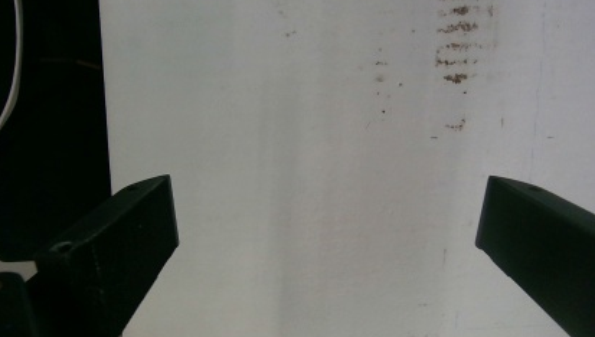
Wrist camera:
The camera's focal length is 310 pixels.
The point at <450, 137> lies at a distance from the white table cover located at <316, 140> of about 96 mm.
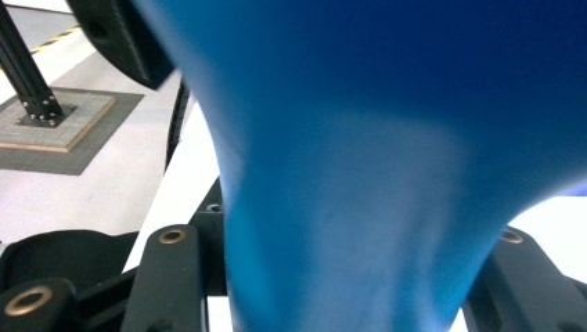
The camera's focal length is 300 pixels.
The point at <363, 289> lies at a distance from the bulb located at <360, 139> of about 36 mm.
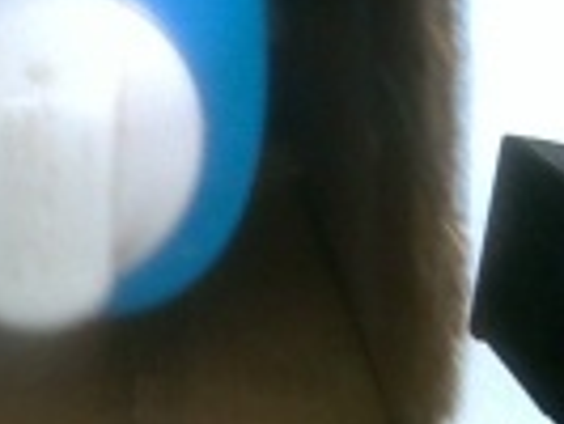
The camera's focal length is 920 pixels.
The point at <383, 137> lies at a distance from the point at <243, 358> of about 58 mm.
